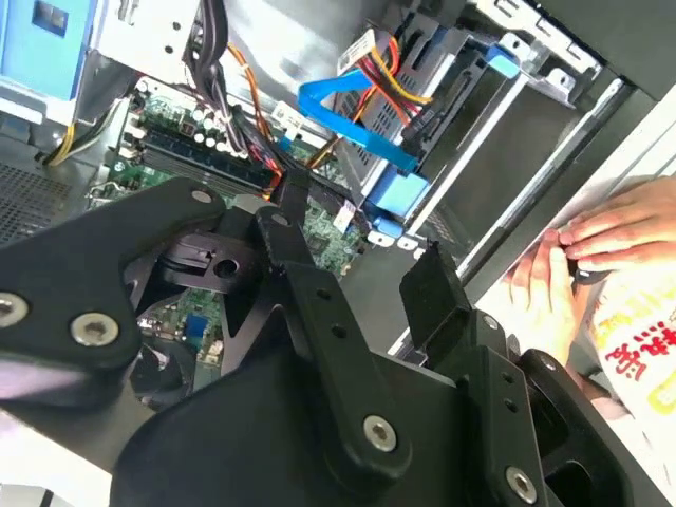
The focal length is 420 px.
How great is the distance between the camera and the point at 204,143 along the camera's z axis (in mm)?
339

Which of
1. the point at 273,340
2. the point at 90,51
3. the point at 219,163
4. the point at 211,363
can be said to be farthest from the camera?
the point at 211,363

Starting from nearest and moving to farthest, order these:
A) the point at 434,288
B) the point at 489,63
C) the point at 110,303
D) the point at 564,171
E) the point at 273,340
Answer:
the point at 110,303, the point at 273,340, the point at 434,288, the point at 489,63, the point at 564,171

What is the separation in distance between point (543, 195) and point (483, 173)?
0.072 meters

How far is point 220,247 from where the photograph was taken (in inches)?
3.85

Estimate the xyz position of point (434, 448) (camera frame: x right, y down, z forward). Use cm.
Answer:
(1.7, 3.4, 7.3)

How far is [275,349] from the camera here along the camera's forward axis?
0.079m

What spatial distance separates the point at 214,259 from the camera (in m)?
0.099

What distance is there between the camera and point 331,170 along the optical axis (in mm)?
326

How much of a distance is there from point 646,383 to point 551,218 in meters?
0.513

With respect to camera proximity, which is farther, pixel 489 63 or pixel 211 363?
pixel 211 363

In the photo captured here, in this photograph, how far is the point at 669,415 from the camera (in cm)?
56.0

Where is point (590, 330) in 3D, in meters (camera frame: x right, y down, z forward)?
(0.417, 0.129, 0.680)

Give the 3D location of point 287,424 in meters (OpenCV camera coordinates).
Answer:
(-0.008, 0.027, 0.066)

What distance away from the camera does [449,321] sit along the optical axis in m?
0.125

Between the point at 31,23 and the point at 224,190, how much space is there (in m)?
0.213

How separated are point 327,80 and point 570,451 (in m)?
0.213

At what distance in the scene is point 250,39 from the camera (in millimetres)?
320

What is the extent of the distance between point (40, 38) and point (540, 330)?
54.0 cm

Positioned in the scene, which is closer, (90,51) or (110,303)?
(110,303)

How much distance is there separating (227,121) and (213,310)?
0.241 m

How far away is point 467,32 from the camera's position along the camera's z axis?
0.211 metres
